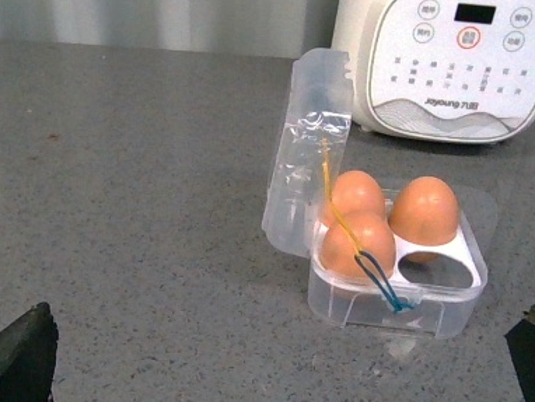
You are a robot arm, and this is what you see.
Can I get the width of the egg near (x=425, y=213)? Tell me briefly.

A grasp on the egg near (x=425, y=213) requires a jaw opening of about 41 millimeters.

